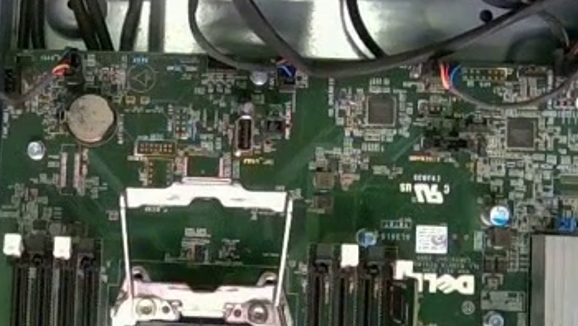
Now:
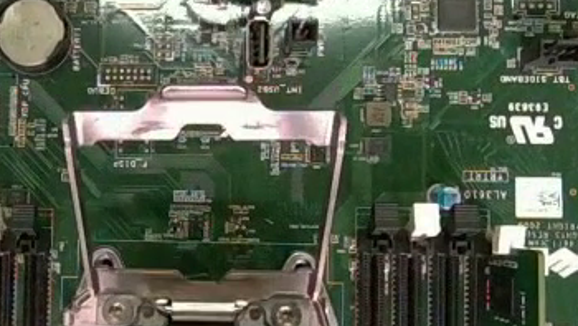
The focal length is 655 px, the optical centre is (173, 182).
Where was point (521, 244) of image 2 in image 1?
[410, 272]
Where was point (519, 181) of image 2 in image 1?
[418, 228]
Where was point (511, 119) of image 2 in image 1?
[414, 186]
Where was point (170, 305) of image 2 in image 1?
[181, 305]
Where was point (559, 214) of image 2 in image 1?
[444, 251]
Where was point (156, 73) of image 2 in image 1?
[174, 147]
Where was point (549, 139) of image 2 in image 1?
[439, 200]
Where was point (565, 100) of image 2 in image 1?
[452, 173]
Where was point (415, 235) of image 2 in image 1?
[342, 265]
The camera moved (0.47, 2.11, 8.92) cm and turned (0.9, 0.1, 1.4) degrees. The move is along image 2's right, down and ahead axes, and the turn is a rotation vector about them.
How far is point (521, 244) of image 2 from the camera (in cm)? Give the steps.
Match in image 1: (410, 272)
Lens distortion: small
With the camera's turn undone = (410, 272) rotated by (-0.9, -0.1, -1.4) degrees = (411, 277)
Shift in x = 411 - 521 = -110 px
Pixels from centre = 411 - 173 = 238 px
Depth = (focal length · move right - pixels from centre · move ahead) / shift = (655 · 0.47 - 238 · 8.92) / (-110) = (307.85 - 2122.96) / (-110) = -1815.11 / (-110) = 16.5 cm
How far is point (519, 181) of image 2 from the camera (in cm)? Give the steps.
Match in image 1: (418, 228)
Lens distortion: small
With the camera's turn undone = (418, 228) rotated by (-0.9, -0.1, -1.4) degrees = (418, 232)
Shift in x = 418 - 519 = -101 px
Pixels from centre = 418 - 173 = 245 px
Depth = (focal length · move right - pixels from centre · move ahead) / shift = (655 · 0.47 - 245 · 8.92) / (-101) = (307.85 - 2185.4) / (-101) = -1877.55 / (-101) = 18.6 cm
